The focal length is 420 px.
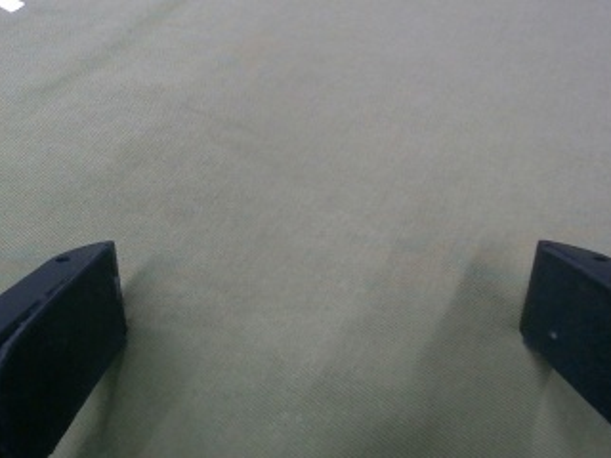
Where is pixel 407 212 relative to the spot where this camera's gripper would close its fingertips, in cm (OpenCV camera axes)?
(2.5, -1.2, 0.1)

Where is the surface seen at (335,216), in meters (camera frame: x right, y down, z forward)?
(0.008, -0.003, 0.113)

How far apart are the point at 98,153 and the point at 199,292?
5.4cm

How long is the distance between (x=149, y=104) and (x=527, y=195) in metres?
0.116

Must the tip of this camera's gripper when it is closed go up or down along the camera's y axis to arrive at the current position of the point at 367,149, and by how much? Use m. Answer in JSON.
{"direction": "up", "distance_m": 0.031}

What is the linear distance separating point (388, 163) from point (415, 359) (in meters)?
0.056

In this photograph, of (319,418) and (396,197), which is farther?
(396,197)

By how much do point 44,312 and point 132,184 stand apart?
0.061 metres

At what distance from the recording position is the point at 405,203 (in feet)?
0.383

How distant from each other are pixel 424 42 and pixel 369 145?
0.051 meters

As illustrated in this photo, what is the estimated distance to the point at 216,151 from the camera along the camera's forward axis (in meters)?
0.121

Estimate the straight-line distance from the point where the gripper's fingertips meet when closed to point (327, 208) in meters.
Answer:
0.013

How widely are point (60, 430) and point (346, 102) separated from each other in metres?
0.113

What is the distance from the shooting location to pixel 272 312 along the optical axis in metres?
0.100

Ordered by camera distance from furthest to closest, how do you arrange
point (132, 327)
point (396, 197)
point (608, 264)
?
1. point (396, 197)
2. point (132, 327)
3. point (608, 264)

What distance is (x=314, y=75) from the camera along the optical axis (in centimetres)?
13.7

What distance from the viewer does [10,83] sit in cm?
12.8

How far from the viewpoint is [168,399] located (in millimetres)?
90

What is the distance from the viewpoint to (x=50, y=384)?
60 mm

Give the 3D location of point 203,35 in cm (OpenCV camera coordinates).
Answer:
(-3.6, -6.8, 14.3)

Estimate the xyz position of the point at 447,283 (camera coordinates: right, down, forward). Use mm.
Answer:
(36, 14, 107)

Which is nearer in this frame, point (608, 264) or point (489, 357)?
point (608, 264)

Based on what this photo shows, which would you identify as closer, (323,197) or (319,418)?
(319,418)

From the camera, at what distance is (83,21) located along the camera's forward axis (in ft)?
0.469

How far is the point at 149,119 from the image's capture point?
125mm

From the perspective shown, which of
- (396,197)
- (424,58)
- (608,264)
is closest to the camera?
(608,264)

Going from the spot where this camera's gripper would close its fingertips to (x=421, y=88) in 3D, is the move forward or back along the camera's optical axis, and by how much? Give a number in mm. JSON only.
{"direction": "forward", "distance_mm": 23}
